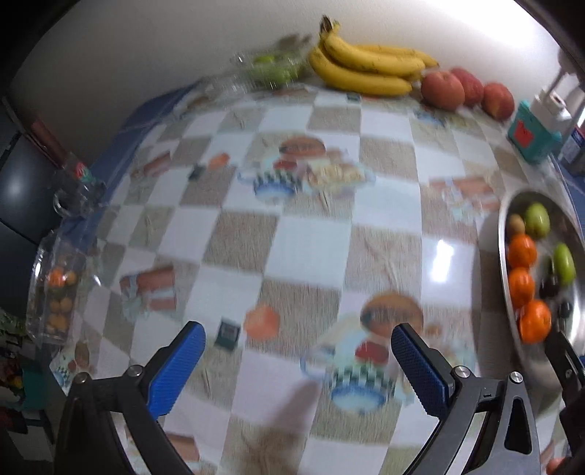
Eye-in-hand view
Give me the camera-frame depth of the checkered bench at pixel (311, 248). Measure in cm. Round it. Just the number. 19
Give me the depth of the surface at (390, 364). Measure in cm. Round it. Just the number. 15
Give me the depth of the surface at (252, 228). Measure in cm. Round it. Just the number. 21
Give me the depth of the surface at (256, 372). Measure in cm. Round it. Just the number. 16
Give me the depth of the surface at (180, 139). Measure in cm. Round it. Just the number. 28
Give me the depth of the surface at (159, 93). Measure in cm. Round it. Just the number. 42
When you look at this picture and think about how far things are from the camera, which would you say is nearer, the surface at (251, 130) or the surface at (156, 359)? surface at (156, 359)
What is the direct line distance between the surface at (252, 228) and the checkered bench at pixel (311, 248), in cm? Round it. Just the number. 6
